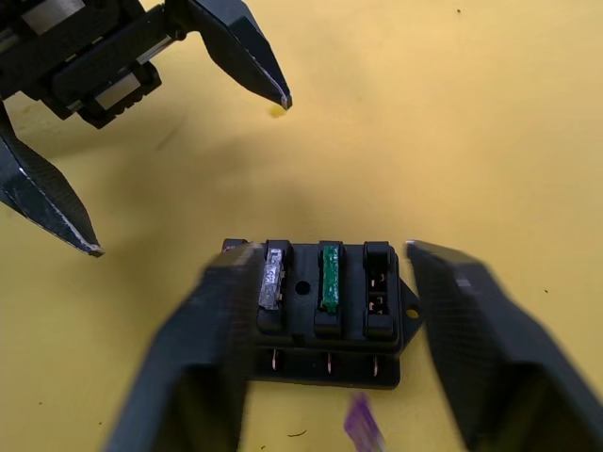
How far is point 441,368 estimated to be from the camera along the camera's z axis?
0.080m

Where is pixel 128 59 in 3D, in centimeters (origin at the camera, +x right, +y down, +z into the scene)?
(-6.8, -6.3, 14.4)

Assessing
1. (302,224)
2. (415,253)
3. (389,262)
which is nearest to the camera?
(415,253)

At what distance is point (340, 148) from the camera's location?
16.9 cm

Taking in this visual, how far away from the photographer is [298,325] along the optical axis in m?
0.115

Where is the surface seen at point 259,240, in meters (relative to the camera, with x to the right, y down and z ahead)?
(-0.018, 0.007, 0.150)

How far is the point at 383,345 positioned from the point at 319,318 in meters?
0.021

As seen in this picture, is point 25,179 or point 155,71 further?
point 155,71

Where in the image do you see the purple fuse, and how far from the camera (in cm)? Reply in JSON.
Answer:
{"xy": [363, 420], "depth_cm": 11.4}

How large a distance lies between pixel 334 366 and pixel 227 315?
6.8 cm

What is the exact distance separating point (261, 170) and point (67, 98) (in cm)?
7.9

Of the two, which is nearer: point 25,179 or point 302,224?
point 25,179

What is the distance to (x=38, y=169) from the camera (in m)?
0.111

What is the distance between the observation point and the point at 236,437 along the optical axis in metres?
0.071

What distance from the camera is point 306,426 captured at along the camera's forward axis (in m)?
0.115

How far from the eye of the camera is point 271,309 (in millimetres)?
114

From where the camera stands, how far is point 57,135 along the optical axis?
0.192 metres

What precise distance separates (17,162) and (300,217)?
0.313 feet
